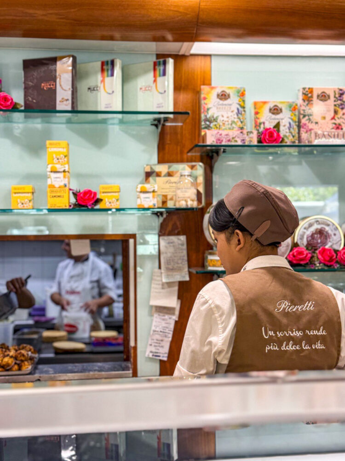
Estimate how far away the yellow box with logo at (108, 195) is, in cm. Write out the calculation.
Opposite edges: (109, 184), (109, 209)
True span: about 12.7 cm
Span in the image = 209 - 184 = 25 px
Focal length: about 490 px
Depth = focal length * true span / span in the image = 490 * 12.7 / 25 = 248.9 cm
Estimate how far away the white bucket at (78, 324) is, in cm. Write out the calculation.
Opposite edges: (62, 322), (92, 322)
True span: about 29.4 cm
Span in the image = 92 - 62 = 30 px
Depth = focal length * true span / span in the image = 490 * 29.4 / 30 = 480.2 cm
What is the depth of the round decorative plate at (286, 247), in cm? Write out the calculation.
Opposite edges: (292, 236), (280, 256)
True span: about 12.6 cm
Span in the image = sqrt((292 - 280)^2 + (256 - 236)^2) = 23 px
Depth = focal length * true span / span in the image = 490 * 12.6 / 23 = 268.4 cm
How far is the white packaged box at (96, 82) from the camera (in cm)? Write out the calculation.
Opposite edges: (99, 61), (99, 110)
True span: about 26.6 cm
Span in the image = 110 - 61 = 49 px
Depth = focal length * true span / span in the image = 490 * 26.6 / 49 = 266.0 cm
